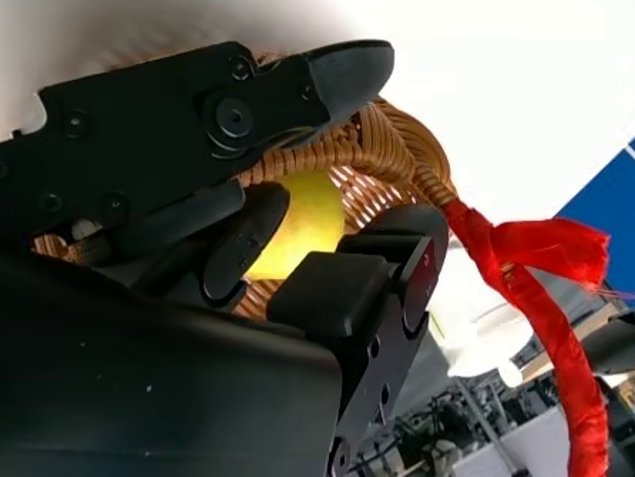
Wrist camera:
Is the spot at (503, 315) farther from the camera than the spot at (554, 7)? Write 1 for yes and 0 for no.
1
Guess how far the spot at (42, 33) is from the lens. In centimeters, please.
19 cm
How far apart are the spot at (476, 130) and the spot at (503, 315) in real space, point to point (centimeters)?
20 cm
